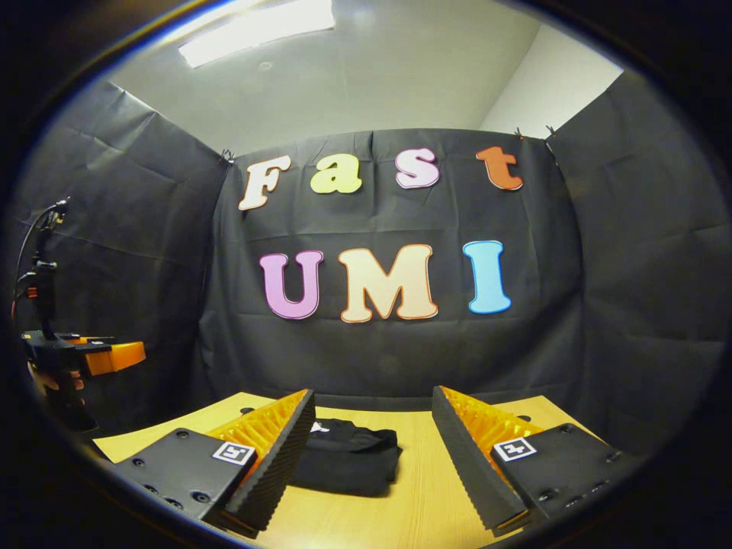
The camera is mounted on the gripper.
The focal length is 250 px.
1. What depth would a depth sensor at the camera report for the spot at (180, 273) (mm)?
926 mm
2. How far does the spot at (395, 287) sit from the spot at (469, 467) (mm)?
834 mm
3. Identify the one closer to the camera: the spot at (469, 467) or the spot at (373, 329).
The spot at (469, 467)
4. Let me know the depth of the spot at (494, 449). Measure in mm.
55 mm
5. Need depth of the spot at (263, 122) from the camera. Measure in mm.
1821 mm
